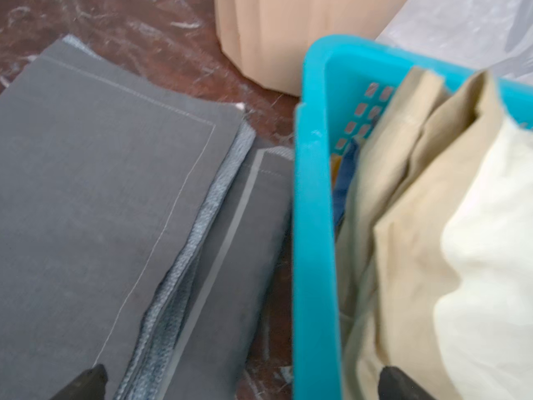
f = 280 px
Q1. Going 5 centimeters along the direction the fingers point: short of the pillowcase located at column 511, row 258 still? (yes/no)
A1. Yes.

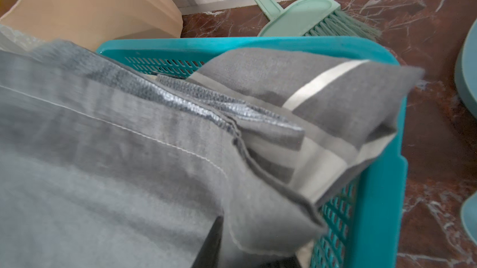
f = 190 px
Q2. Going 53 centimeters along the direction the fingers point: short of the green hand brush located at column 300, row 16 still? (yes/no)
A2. No.

